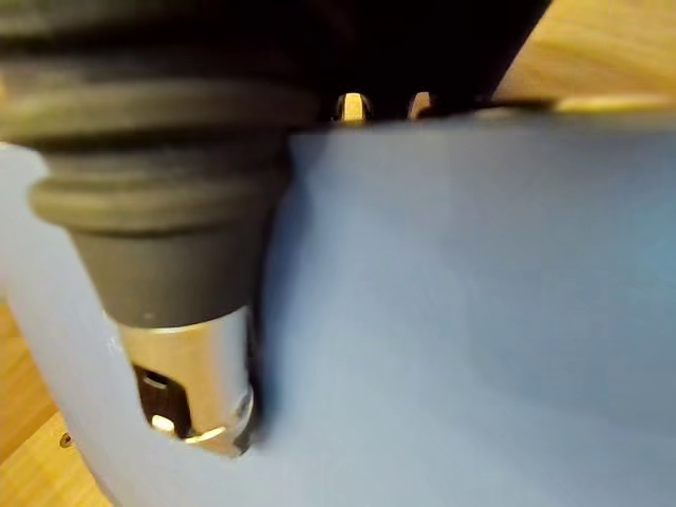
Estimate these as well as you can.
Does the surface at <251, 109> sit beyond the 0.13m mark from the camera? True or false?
False.

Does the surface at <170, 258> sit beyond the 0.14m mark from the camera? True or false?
False.

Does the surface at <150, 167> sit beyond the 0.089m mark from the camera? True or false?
False.

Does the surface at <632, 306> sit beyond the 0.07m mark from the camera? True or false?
True.

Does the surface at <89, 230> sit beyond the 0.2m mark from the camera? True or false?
False.

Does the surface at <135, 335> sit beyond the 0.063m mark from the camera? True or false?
True.

